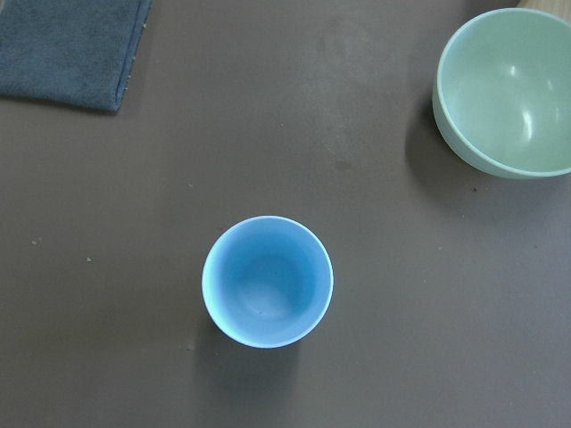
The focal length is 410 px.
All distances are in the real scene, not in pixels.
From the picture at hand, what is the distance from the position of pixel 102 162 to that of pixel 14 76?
10.4cm

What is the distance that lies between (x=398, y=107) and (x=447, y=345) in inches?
7.83

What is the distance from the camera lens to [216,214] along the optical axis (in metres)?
0.335

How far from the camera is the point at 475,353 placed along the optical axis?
315 mm

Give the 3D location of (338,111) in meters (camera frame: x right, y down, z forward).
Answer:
(0.045, -0.087, 0.355)

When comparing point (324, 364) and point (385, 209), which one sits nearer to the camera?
point (324, 364)

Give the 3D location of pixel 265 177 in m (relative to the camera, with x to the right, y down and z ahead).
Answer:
(-0.018, -0.029, 0.342)

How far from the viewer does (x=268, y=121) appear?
0.352 meters

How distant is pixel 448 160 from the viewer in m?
0.347

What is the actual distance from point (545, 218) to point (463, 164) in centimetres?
7.9

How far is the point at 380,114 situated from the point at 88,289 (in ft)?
0.909

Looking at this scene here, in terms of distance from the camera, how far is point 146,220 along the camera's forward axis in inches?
13.08

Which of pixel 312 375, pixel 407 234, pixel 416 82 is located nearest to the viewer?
pixel 312 375

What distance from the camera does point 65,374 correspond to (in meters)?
0.307

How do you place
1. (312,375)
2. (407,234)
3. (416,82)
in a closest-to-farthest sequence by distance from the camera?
(312,375) < (407,234) < (416,82)

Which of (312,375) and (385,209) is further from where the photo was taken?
(385,209)

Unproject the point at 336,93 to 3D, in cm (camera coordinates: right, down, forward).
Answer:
(4.4, -10.4, 35.8)

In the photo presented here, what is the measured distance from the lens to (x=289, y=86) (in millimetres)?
359

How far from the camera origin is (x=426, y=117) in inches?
13.98

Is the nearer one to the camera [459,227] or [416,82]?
[459,227]

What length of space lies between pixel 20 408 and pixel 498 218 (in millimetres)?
395

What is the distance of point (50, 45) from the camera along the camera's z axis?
1.153ft

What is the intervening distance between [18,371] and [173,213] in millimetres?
163
